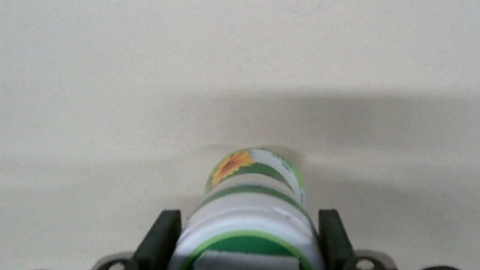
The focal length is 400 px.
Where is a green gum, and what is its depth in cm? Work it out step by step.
Position in the image: (248, 235)
Endpoints: (177, 241), (318, 241)
Size in pixels = 318 - 177 = 141 px
Real size: about 4.5 cm
Distance from the camera = focal length * real size / size in pixels = 400 * 4.5 / 141 = 12.8 cm
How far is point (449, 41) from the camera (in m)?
0.22
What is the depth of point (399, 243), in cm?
24.0
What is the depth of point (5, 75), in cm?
22.0
